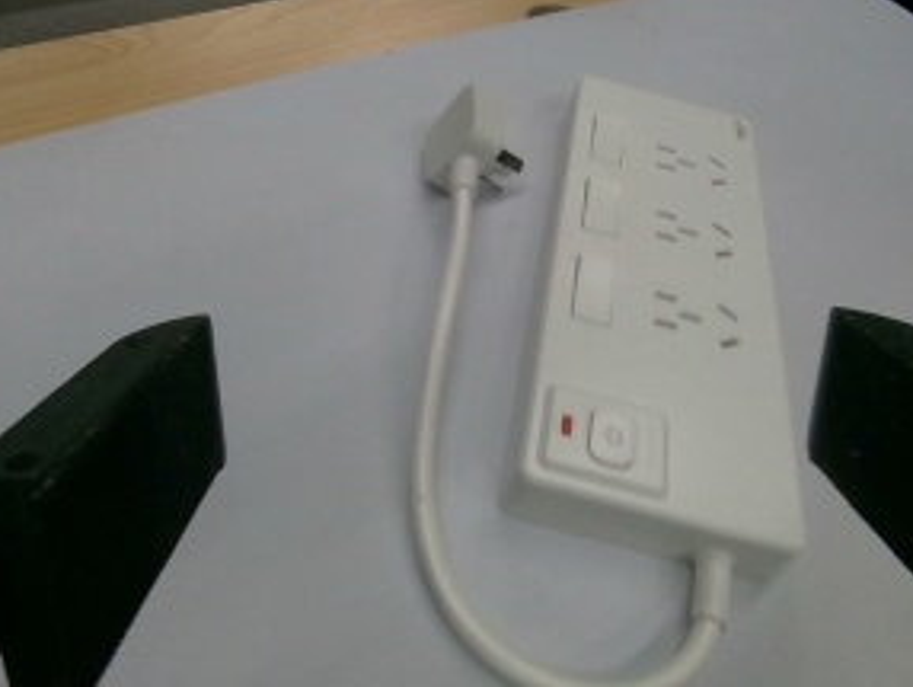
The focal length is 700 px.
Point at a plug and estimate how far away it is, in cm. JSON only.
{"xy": [470, 129], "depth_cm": 27.2}
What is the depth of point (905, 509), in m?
0.08
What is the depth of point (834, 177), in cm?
35.6
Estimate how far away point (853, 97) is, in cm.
41.1
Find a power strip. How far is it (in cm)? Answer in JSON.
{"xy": [652, 471], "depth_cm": 20.3}
